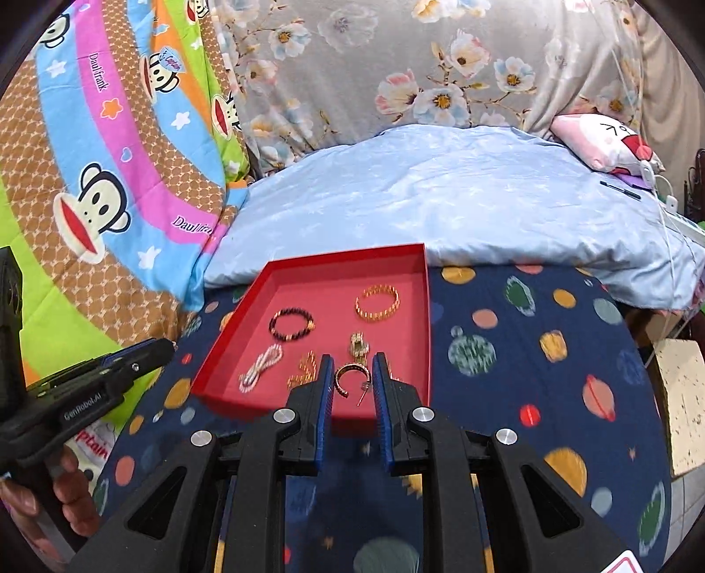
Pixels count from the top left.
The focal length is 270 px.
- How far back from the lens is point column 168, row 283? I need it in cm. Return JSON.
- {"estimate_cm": 41.8}
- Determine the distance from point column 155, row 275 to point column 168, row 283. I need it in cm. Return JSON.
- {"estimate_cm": 5.5}
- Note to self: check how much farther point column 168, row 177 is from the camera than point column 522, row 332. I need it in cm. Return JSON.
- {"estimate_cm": 29.4}
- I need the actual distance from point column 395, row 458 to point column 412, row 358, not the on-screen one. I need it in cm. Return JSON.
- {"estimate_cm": 21.8}
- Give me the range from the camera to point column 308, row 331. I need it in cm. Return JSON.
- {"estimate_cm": 34.0}
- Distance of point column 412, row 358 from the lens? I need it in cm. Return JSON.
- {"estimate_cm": 27.5}
